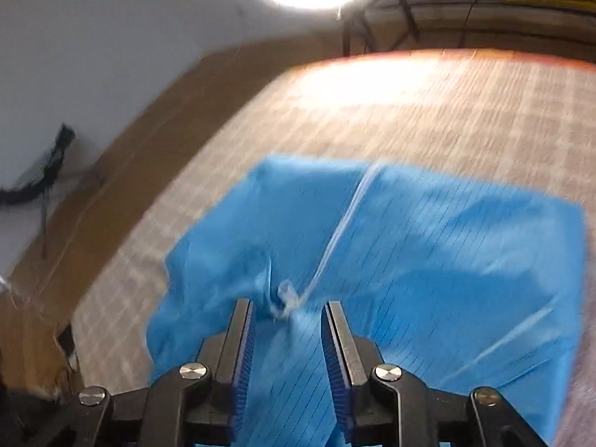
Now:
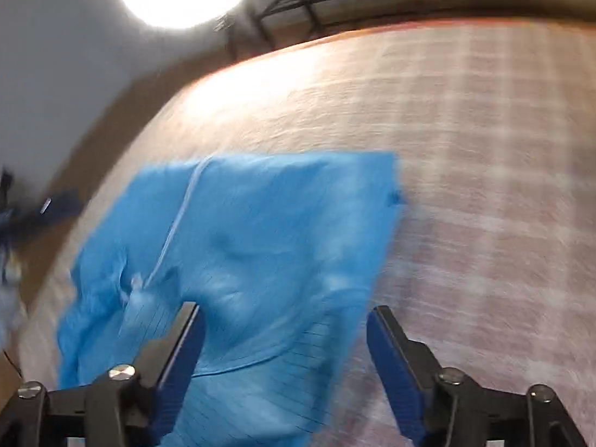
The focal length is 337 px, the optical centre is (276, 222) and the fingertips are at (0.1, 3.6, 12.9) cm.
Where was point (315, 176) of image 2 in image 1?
[517, 211]
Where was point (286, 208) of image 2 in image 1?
[487, 240]
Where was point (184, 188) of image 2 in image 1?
[347, 193]
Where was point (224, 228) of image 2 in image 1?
[410, 248]
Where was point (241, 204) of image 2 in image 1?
[430, 225]
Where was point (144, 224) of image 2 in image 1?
[286, 224]
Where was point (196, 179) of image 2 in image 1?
[366, 186]
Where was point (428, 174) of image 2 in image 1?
out of view
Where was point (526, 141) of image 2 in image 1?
out of view
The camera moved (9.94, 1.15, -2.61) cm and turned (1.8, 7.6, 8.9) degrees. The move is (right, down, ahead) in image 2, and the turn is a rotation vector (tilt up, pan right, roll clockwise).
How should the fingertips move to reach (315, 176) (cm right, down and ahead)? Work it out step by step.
In image 1: (517, 211)
Lens distortion: too large to triangulate
Depth ≈ 22.6 cm
Right of the camera = (x - centre x) × depth / focal length = (315 - 276) × 22.6 / 337 = 2.6 cm
Down from the camera = (y - centre y) × depth / focal length = (176 - 222) × 22.6 / 337 = -3.1 cm
Offset = (right, down, depth) - fingertips = (2.6, -3.1, 22.6) - (0.1, 3.6, 12.9) = (2.5, -6.7, 9.7) cm
Between the fingers? no
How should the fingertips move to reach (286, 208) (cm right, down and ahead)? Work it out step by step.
In image 1: (487, 240)
Lens distortion: too large to triangulate
Depth ≈ 22.6 cm
Right of the camera = (x - centre x) × depth / focal length = (286 - 276) × 22.6 / 337 = 0.7 cm
Down from the camera = (y - centre y) × depth / focal length = (208 - 222) × 22.6 / 337 = -0.9 cm
Offset = (right, down, depth) - fingertips = (0.7, -0.9, 22.6) - (0.1, 3.6, 12.9) = (0.6, -4.5, 9.7) cm
Between the fingers? no
